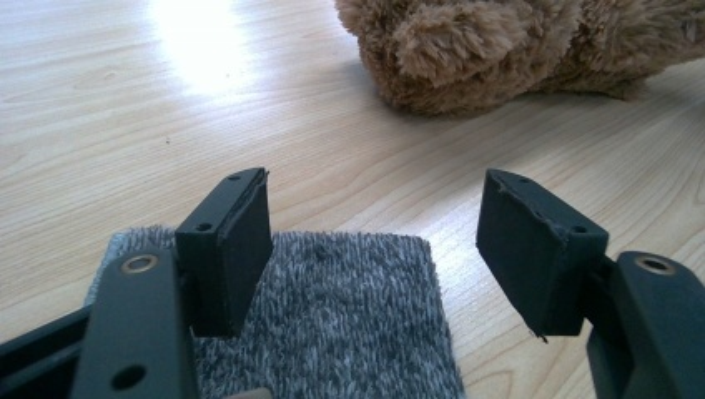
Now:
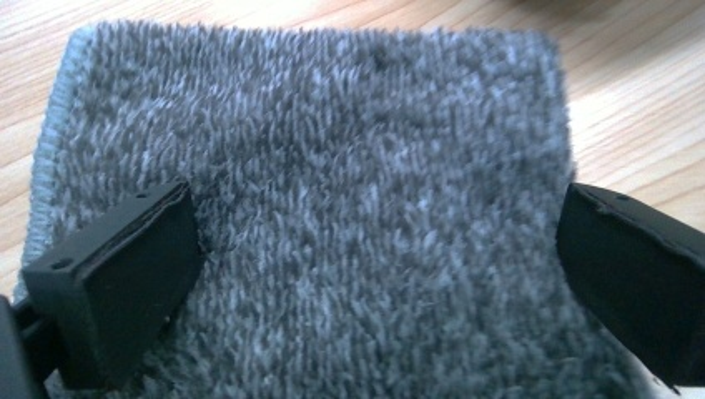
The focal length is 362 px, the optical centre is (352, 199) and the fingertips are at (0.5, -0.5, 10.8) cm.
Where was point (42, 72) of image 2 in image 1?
[62, 251]
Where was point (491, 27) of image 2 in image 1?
[389, 234]
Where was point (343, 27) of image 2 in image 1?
[295, 231]
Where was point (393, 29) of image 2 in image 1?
[329, 232]
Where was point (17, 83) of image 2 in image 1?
[43, 260]
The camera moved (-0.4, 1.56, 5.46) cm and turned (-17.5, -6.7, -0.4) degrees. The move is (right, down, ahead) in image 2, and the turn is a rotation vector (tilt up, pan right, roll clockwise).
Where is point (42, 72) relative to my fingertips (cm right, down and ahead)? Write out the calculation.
Match in image 1: (62, 251)
Lens distortion: small
Corrected for the turn = (62, 251) rotated by (17.5, 6.7, 0.4) degrees = (125, 138)
Disparity in x = 125 - 42 = 83 px
Pixels from centre = 125 - 352 = -227 px
Depth = (focal length × move right - pixels from centre × move ahead) / disparity = (362 × (-0.4) - (-227) × 5.46) / 83 = (-144.8 - (-1239.42)) / 83 = 1094.62 / 83 = 13.2 cm
Right of the camera = (x - centre x) × depth / focal length = (42 - 352) × 13.2 / 362 = -11.3 cm
Down from the camera = (y - centre y) × depth / focal length = (72 - 199) × 13.2 / 362 = -4.6 cm
From the fingertips = (right, down, depth) - fingertips = (-11.3, -4.6, 13.2) - (0.5, -0.5, 10.8) = (-11.8, -4.1, 2.4) cm
Between the fingers? no
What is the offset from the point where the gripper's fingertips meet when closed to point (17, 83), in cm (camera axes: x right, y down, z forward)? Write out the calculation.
Match in image 1: (43, 260)
Lens distortion: small
Corrected for the turn = (43, 260) rotated by (17.5, 6.7, 0.4) degrees = (111, 146)
Disparity in x = 111 - 17 = 94 px
Pixels from centre = 111 - 352 = -241 px
Depth = (focal length × move right - pixels from centre × move ahead) / disparity = (362 × (-0.4) - (-241) × 5.46) / 94 = (-144.8 - (-1315.86)) / 94 = 1171.06 / 94 = 12.5 cm
Right of the camera ≈ -11.7 cm
Down from the camera ≈ -4.1 cm
From the fingertips = (right, down, depth) - fingertips = (-11.7, -4.1, 12.5) - (0.5, -0.5, 10.8) = (-12.2, -3.6, 1.7) cm
Between the fingers? no
